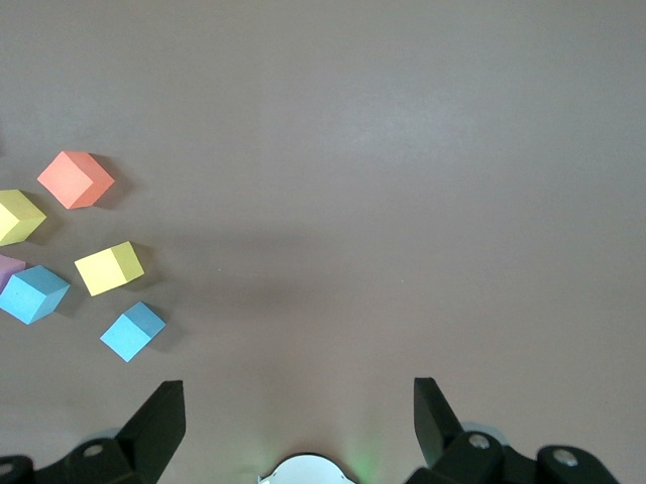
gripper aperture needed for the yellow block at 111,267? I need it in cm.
A grasp on the yellow block at 111,267 requires a jaw opening of about 5.8 centimeters.
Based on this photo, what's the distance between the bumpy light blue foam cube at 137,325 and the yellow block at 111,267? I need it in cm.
From the bumpy light blue foam cube at 137,325 to the yellow block at 111,267 it is 10.1 centimeters.
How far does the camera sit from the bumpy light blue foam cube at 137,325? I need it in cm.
The range from the camera to the bumpy light blue foam cube at 137,325 is 61.7 centimeters.
